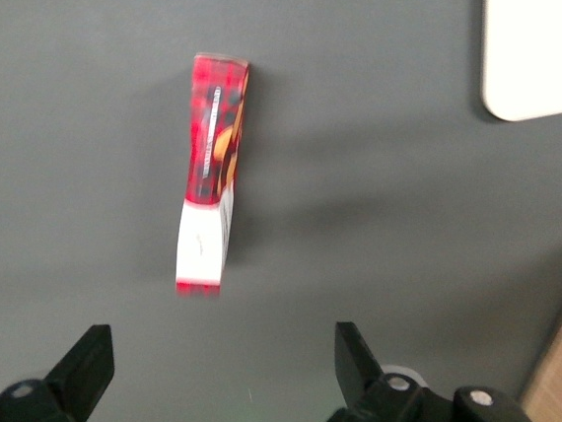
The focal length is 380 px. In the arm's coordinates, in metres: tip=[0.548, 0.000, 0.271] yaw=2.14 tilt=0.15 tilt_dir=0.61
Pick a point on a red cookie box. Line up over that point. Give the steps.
Red cookie box: pixel (211, 175)
Where the gripper would land: (234, 179)
Gap right in the image ≈ -0.019 m
Gap up in the image ≈ 0.019 m
Image right, in the arm's axes = (cos(yaw), sin(yaw)) = (cos(2.14), sin(2.14)) = (-0.539, 0.842)
Image up, in the arm's axes = (-sin(yaw), cos(yaw)) = (-0.842, -0.539)
Move = gap right × image right + gap up × image up = -0.019 × (-0.539, 0.842) + 0.019 × (-0.842, -0.539) = (-0.006, -0.026) m
Goal = tip + move = (0.548, 0.000) + (-0.006, -0.026) = (0.542, -0.026) m
Length of the move = √((-0.006)² + (-0.026)²) = 0.027 m
Lined up before the move (within 0.02 m)? 0.027 ≥ 0.02, so no
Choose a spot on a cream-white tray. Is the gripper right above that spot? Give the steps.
Cream-white tray: pixel (523, 40)
Where the gripper would land: (234, 179)
Gap right in the image ≈ 0.292 m
Gap up in the image ≈ 0.133 m
Image right, in the arm's axes = (cos(yaw), sin(yaw)) = (cos(2.14), sin(2.14)) = (-0.539, 0.842)
Image up, in the arm's axes = (-sin(yaw), cos(yaw)) = (-0.842, -0.539)
Move = gap right × image right + gap up × image up = 0.292 × (-0.539, 0.842) + 0.133 × (-0.842, -0.539) = (-0.269, 0.174) m
Goal = tip + move = (0.548, 0.000) + (-0.269, 0.174) = (0.279, 0.174) m
Length of the move = √((-0.269)² + 0.174²) = 0.320 m
Lined up (within 0.02 m)? 0.320 ≥ 0.02, so no
